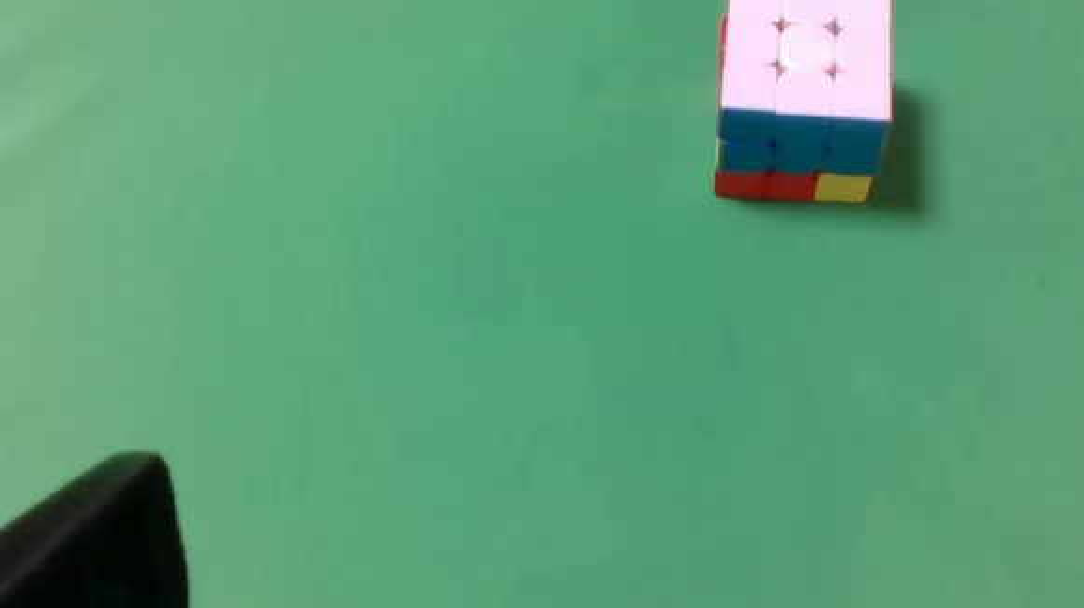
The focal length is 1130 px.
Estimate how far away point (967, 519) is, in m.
0.357
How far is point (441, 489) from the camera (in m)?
0.367
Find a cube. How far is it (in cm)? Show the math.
Position in the image: (806, 45)
Edge pixels: (720, 88), (890, 94)
Apparent size = √((890 − 720)² + (94 − 88)²) = 170 px
Actual size ≈ 5.5 cm
Depth = focal length × actual size / apparent size = 1130 × 5.5 / 170 = 36.6 cm
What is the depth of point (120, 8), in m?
0.469
